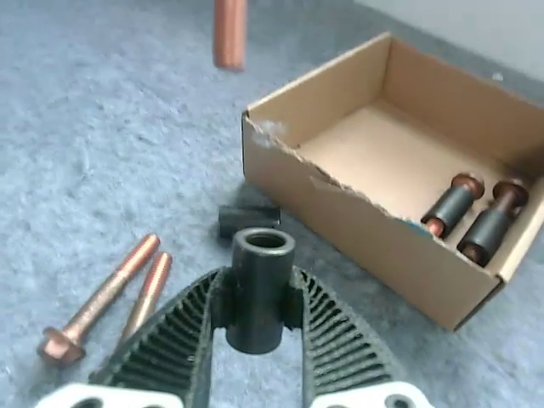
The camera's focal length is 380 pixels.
How far back from the lens is the sleeve located at (257, 306)? (Unit: centimeters) Answer in a sentence.
Answer:
The scene depth at the sleeve located at (257, 306) is 11.0 centimeters.
Measured from the camera, is the spot at pixel (76, 145) farther than the spot at pixel (22, 246)? Answer yes or no.
Answer:
yes
Can you tell how far the spot at pixel (140, 203) is from the camera? (Unit: centimeters) Answer in a sentence.
Answer:
The depth of the spot at pixel (140, 203) is 23.3 centimeters.
How much distance separates the camera from the spot at pixel (206, 72)? (Unit: centimeters) Answer in a sentence.
Answer:
The spot at pixel (206, 72) lies at roughly 33.9 centimeters from the camera.
What is the direct line distance between the sleeve located at (257, 306) and the spot at pixel (22, 246)? (Unit: centimeters) Answer in a sentence.
Answer:
The actual distance between the sleeve located at (257, 306) and the spot at pixel (22, 246) is close to 16.5 centimeters.
Which one is closer to the lens, the spot at pixel (251, 305) or the spot at pixel (445, 197), in this image? Answer in a sentence.
Answer:
Of the spot at pixel (251, 305) and the spot at pixel (445, 197), the shallower in depth is the spot at pixel (251, 305).
